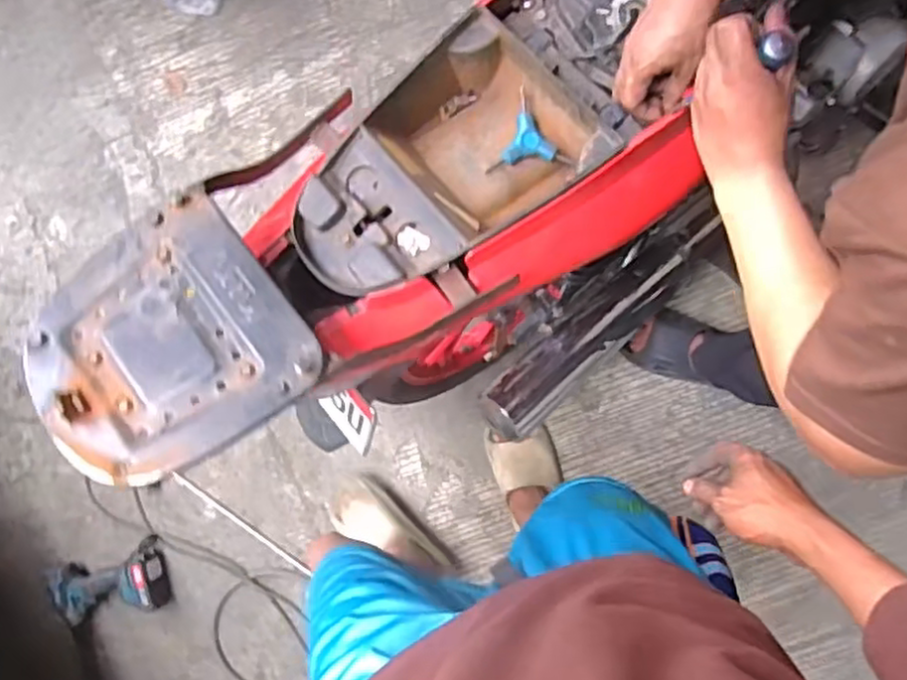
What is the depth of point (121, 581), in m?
1.389
